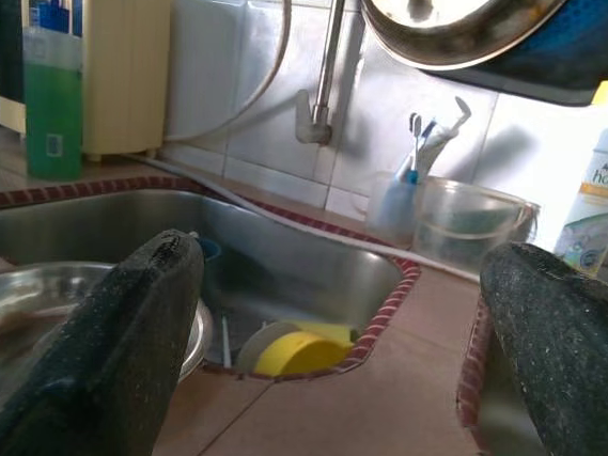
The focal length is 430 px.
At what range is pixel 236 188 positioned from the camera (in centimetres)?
67.6

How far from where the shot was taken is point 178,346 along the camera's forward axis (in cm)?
8.3

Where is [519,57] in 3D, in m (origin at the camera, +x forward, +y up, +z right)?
(0.471, 0.188, 0.238)

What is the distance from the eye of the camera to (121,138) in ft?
2.13

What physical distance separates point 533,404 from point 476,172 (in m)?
0.52

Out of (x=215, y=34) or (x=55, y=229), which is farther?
(x=215, y=34)

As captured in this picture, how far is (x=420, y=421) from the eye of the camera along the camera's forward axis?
0.800 feet

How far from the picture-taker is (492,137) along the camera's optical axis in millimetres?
543

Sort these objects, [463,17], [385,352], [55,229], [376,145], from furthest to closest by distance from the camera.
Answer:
[376,145], [55,229], [463,17], [385,352]

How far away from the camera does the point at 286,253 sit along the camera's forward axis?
59.6cm

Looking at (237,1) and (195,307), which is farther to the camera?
(237,1)

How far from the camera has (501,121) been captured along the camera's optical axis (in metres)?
0.54

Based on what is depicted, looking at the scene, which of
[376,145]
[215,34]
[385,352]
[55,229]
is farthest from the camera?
[215,34]

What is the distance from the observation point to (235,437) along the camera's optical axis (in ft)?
0.68

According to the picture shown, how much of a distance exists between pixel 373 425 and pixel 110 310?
0.674ft

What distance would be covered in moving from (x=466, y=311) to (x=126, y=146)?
0.54 meters

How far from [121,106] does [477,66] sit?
0.49 m

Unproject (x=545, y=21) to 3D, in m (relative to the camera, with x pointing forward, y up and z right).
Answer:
(0.444, 0.214, 0.251)

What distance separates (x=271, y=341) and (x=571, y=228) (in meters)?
0.32

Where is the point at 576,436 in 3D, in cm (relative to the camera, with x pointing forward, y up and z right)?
(6.9, -3.4, 4.4)

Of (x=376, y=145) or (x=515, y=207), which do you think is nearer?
(x=515, y=207)

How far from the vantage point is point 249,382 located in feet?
0.82

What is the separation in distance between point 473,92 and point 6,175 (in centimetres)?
58.8
